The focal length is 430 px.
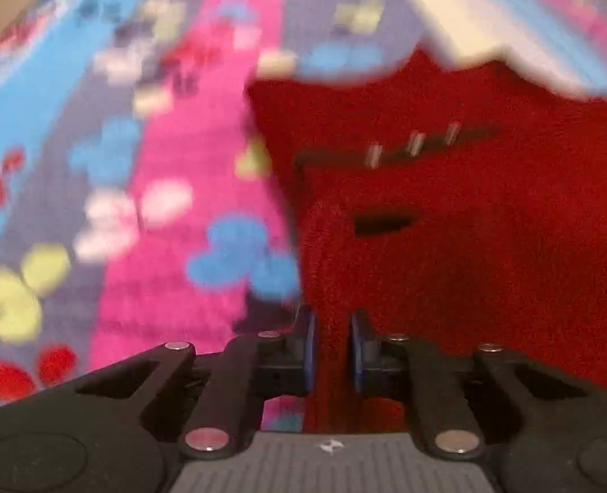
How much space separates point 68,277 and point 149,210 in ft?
0.235

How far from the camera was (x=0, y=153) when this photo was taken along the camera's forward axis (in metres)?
0.292

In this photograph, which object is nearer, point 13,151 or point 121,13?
point 13,151

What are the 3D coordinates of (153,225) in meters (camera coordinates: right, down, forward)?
(-0.097, -0.012, 0.263)

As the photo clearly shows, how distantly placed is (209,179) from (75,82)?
214mm

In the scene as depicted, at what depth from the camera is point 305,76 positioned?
39.0 cm

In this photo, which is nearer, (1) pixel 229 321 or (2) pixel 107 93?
(1) pixel 229 321

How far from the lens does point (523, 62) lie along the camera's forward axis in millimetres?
468

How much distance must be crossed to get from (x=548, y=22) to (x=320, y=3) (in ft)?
1.470

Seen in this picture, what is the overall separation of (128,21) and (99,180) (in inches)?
11.88

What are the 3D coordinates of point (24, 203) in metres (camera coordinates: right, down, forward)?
(-0.206, -0.027, 0.262)

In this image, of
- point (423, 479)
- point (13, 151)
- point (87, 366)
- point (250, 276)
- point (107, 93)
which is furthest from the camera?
point (107, 93)

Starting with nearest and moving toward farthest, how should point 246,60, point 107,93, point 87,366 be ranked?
point 87,366
point 107,93
point 246,60

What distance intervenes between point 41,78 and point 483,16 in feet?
2.061

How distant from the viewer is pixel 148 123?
327 mm

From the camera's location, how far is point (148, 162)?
29.8cm

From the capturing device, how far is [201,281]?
24.0 cm

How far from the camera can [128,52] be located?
40.4 cm

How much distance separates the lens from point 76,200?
0.269 metres

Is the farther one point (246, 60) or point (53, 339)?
point (246, 60)

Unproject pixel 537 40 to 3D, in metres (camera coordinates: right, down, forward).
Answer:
(0.362, -0.317, 0.532)

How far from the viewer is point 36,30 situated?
43.6 cm

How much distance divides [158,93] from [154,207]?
144 mm
